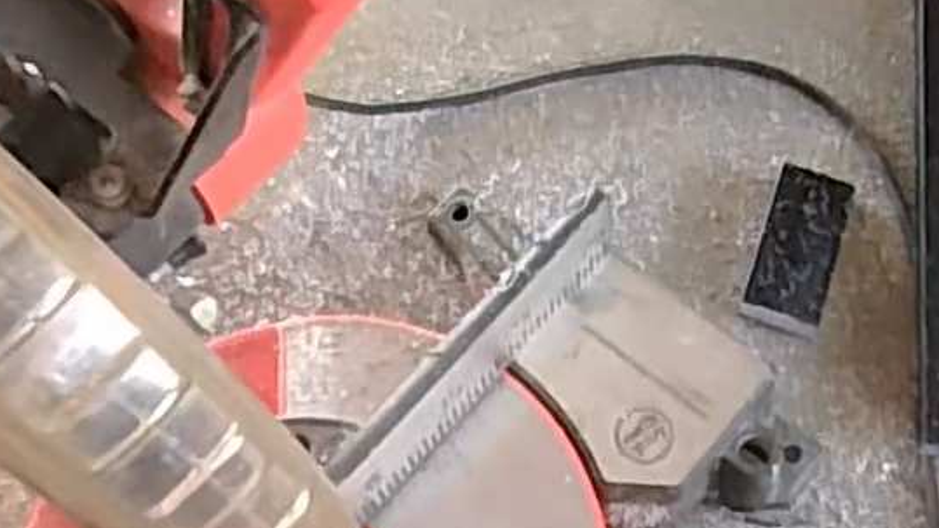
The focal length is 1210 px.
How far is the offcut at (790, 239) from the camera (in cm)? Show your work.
Endpoints: (822, 173), (776, 328)
Actual size: about 9.2 cm
Apparent size = sqrt((822 - 776)^2 + (328 - 173)^2) = 162 px
Depth = focal length * actual size / apparent size = 1210 * 9.2 / 162 = 68.7 cm
